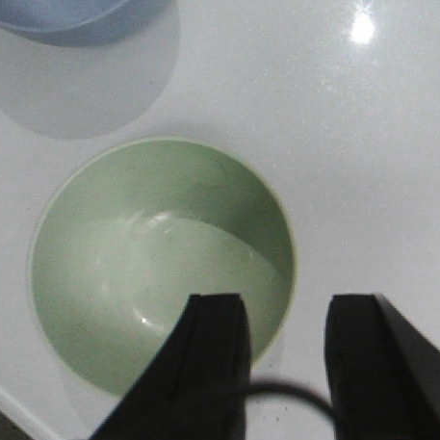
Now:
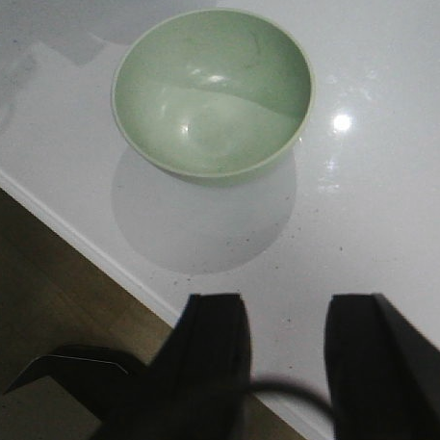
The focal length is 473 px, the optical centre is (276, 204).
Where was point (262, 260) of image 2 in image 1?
out of view
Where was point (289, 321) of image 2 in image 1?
out of view
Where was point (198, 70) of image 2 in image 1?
[149, 195]
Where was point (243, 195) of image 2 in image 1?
hidden
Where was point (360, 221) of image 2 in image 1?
hidden
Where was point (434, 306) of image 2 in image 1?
out of view
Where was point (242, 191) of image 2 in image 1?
hidden
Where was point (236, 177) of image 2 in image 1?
hidden
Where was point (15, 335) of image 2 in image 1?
hidden
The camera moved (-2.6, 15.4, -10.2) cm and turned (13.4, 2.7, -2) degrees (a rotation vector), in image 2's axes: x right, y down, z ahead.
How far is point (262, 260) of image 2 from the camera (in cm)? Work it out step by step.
Match in image 1: out of view, so can't triangulate
Depth ≈ 33.1 cm
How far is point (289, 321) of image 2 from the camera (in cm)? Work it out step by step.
Match in image 1: out of view, so can't triangulate
Depth ≈ 31.6 cm
